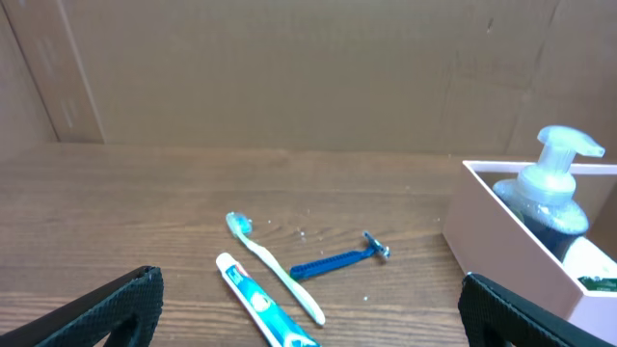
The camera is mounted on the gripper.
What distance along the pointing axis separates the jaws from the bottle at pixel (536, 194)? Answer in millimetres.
157 millimetres
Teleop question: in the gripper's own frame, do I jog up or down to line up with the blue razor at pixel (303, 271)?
Down
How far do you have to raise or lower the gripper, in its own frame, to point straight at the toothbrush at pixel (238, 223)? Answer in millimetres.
Down 150 millimetres
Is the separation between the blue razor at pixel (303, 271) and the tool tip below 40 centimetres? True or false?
True
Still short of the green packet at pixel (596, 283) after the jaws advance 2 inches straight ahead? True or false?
True
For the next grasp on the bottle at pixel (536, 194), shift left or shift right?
Right
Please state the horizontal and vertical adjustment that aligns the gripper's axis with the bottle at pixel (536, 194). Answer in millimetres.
Right 191 millimetres, then down 57 millimetres
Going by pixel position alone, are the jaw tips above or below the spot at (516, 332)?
Above
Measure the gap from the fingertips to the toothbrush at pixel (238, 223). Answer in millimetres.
303 millimetres
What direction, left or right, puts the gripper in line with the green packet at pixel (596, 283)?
Right
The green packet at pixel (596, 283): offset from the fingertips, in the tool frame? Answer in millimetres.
Right 269 millimetres, then down 148 millimetres, then forward 146 millimetres
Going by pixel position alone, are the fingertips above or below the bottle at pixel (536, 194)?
Below
